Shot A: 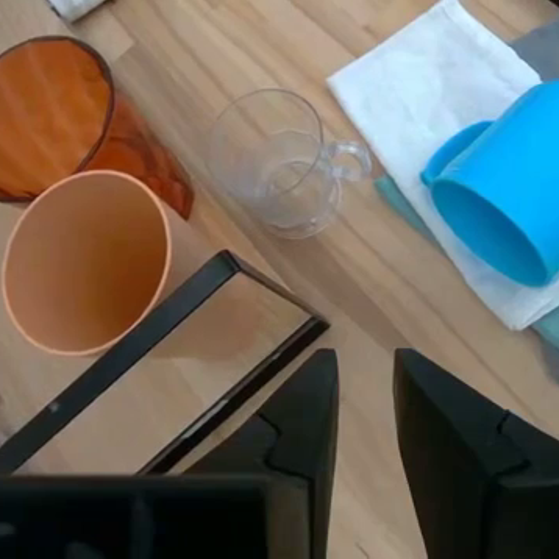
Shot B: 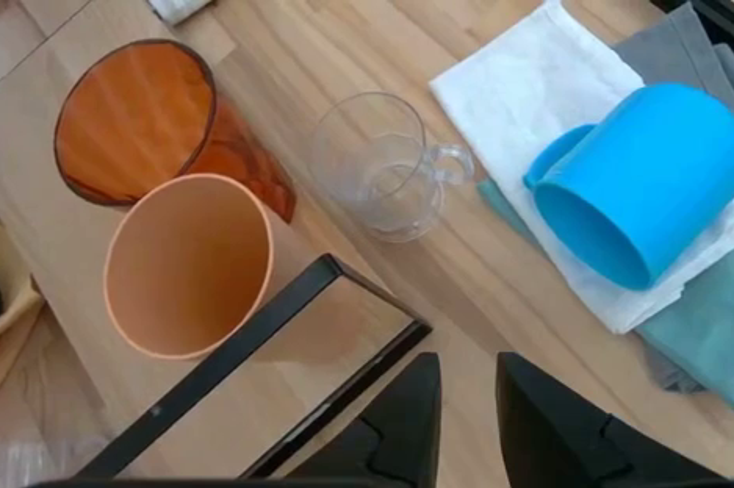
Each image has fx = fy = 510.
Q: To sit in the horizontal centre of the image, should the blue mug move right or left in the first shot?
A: left
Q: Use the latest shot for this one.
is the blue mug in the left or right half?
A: right
